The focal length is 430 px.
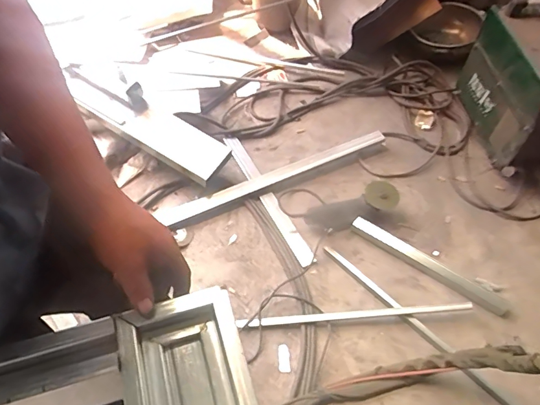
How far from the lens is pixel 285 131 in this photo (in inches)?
68.60

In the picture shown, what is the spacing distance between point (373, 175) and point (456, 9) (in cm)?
105.7

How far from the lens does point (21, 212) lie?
507mm

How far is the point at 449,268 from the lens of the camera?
1.407m

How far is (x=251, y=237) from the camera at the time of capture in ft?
4.733

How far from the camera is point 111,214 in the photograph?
0.415m

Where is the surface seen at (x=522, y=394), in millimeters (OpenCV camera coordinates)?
(673, 512, 1160)

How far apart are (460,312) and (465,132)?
804 millimetres

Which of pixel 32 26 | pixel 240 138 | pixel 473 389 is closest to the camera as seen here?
pixel 32 26

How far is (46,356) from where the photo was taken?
1.409 ft

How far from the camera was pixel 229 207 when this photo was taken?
1511mm

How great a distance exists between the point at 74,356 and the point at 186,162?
3.909 ft

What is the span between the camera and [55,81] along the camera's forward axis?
40.8 centimetres

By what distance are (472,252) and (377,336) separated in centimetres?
44.4

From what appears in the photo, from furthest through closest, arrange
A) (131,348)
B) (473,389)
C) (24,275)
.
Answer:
(473,389)
(24,275)
(131,348)

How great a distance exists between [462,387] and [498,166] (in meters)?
0.810

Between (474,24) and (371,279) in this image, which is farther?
(474,24)

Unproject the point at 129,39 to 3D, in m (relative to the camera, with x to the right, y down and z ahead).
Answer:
(-0.695, -0.807, 2.156)

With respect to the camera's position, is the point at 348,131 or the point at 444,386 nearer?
the point at 444,386

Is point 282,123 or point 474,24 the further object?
point 474,24

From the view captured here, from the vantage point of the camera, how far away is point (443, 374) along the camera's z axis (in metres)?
1.166

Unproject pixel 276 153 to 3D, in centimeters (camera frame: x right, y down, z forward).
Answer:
(2.3, -18.9, 165.7)

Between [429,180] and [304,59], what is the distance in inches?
32.95
